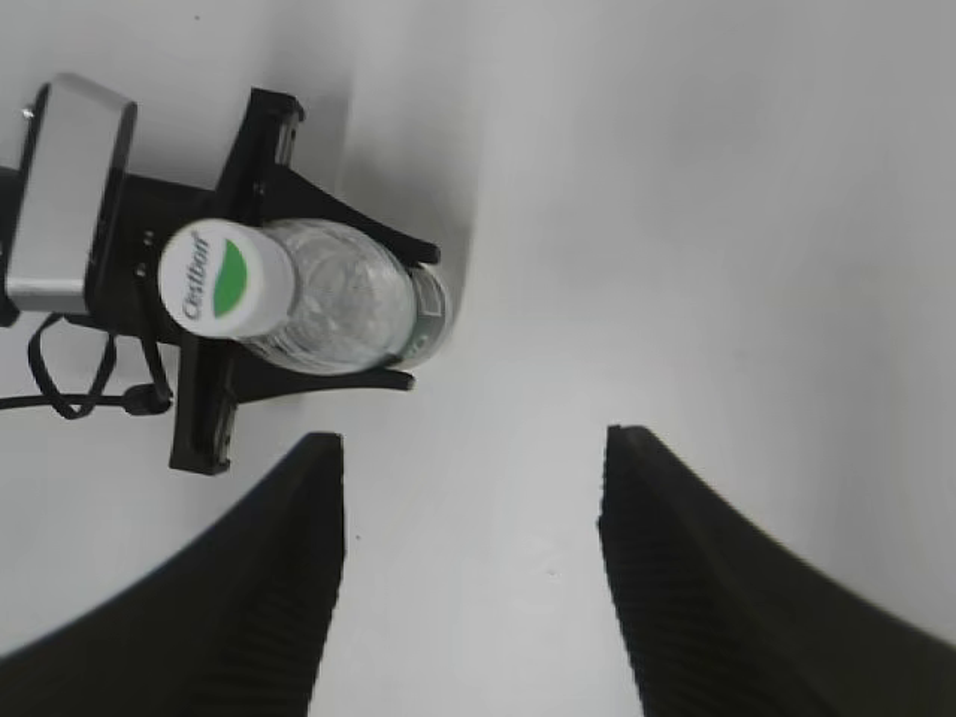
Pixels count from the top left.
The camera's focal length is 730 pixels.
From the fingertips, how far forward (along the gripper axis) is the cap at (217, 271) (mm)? 84 millimeters.
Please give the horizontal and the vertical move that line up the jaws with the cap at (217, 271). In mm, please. Left by 66 millimeters, up by 8 millimeters.
